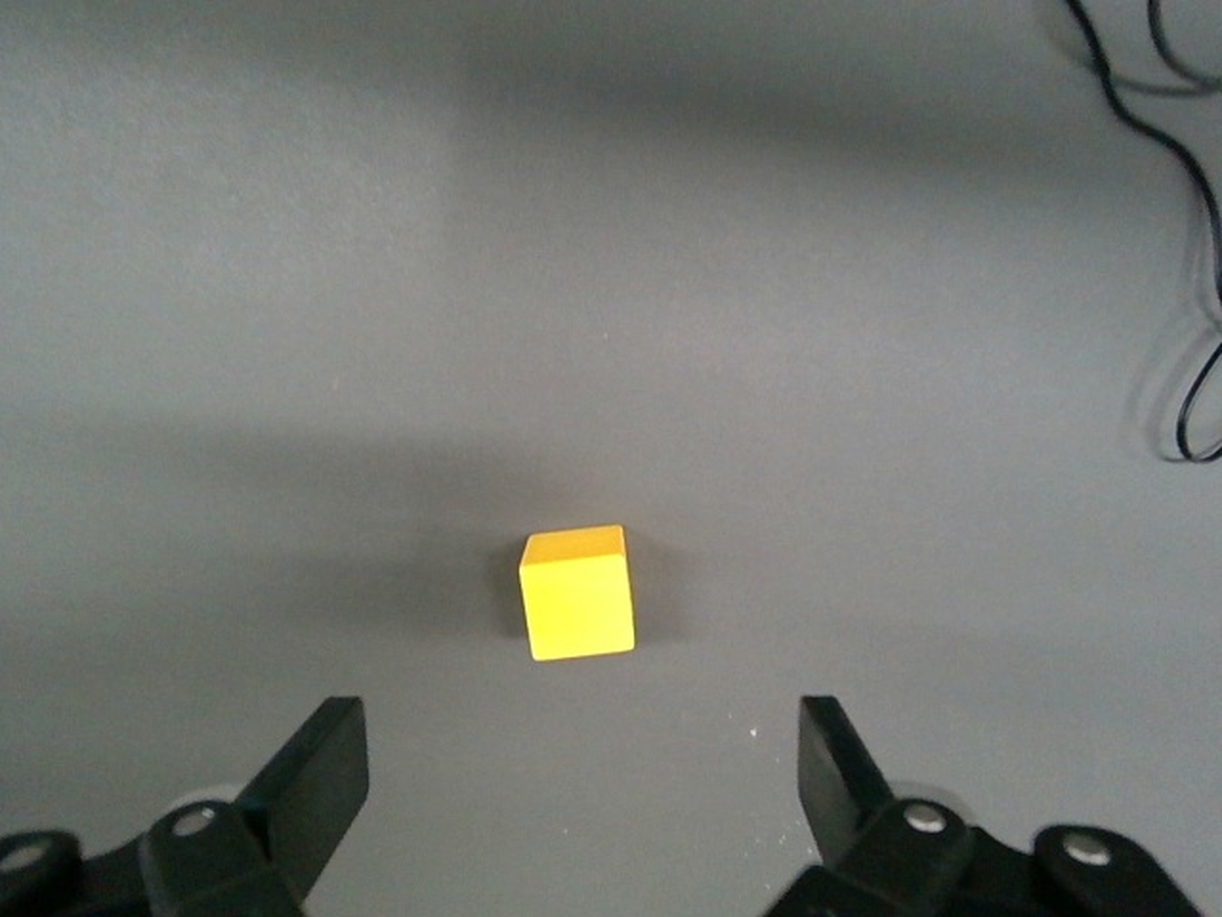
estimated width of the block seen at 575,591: 5.2 centimeters
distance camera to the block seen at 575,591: 35.0 centimeters
